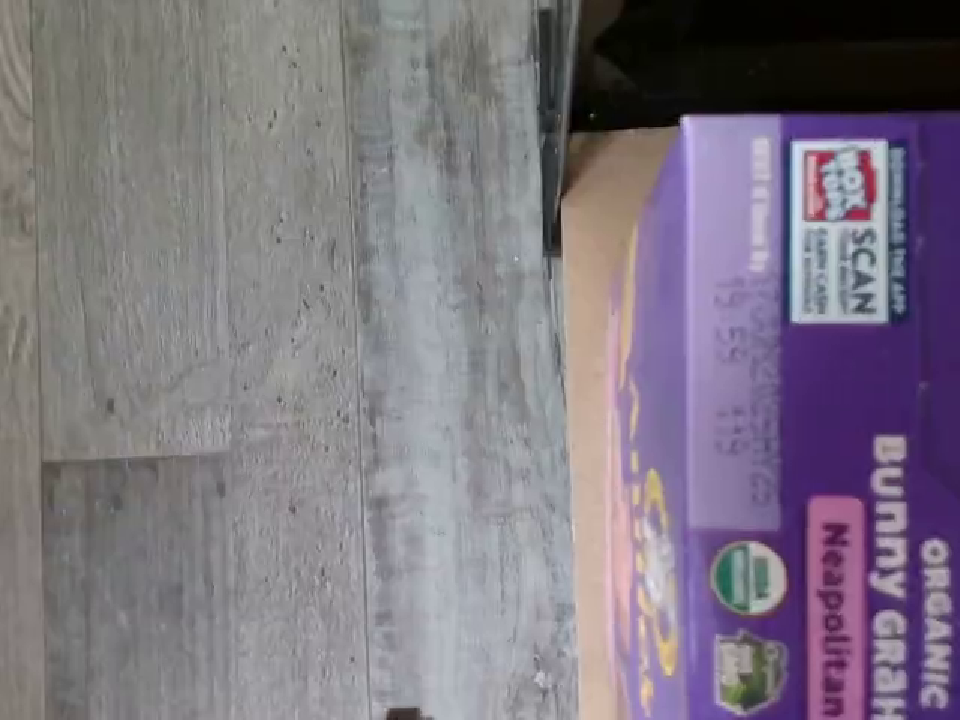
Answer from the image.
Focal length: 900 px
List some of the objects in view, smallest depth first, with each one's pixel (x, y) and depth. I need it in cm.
purple cracker box: [783, 480]; 12.2 cm
black plastic object: [675, 59]; 26.9 cm

